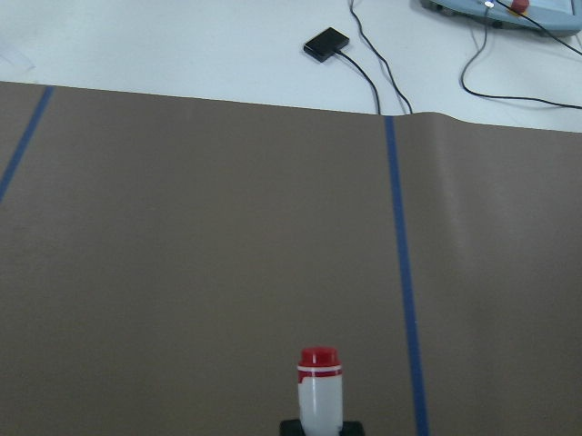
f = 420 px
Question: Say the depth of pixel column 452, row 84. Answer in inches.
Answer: Looks like 26.1 inches.

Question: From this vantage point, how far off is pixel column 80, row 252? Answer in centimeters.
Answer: I'd say 38.4 centimeters.

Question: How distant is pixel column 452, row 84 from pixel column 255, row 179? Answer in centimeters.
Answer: About 41.0 centimeters.

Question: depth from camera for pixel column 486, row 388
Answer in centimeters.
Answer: 33.9 centimeters from the camera.

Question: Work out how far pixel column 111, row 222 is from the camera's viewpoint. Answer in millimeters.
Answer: About 400 millimeters.

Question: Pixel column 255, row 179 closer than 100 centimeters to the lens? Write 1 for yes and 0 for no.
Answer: 1

